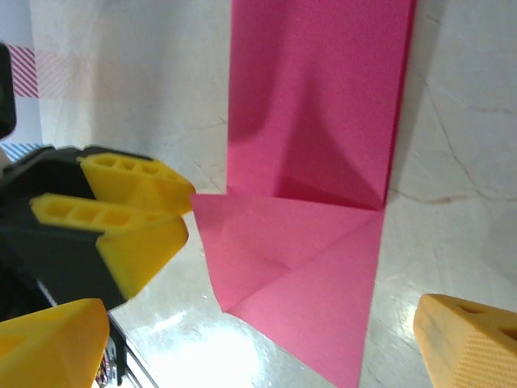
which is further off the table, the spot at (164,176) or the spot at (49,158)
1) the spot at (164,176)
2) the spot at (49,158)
2) the spot at (49,158)
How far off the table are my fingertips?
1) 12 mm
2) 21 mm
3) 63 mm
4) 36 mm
3) 63 mm
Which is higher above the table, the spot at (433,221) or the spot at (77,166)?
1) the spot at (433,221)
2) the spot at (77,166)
2) the spot at (77,166)
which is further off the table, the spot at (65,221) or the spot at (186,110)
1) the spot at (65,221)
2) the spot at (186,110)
1) the spot at (65,221)
